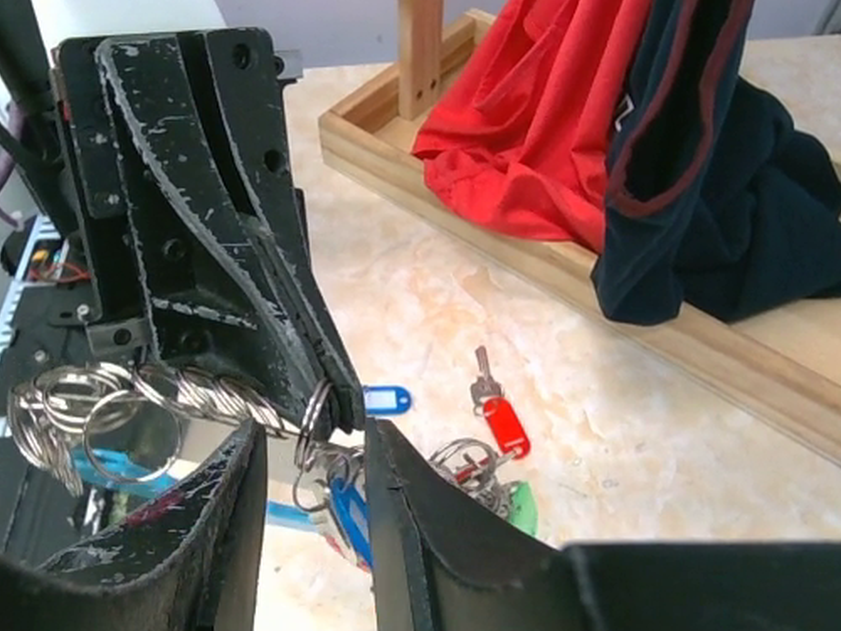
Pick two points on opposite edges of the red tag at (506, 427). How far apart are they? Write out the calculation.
True size ≈ 4.7 cm
Endpoints: (493, 399), (520, 458)
Apparent size = sqrt((520 - 493)^2 + (458 - 399)^2) = 65 px
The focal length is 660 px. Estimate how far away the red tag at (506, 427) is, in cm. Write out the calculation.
Depth = focal length * true size / apparent size = 660 * 4.7 / 65 = 47.7 cm
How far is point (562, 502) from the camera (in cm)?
44.2
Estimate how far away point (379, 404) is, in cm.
48.9
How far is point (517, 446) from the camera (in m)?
0.464
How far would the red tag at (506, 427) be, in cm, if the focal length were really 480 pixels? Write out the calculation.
Depth = focal length * true size / apparent size = 480 * 4.7 / 65 = 34.7 cm
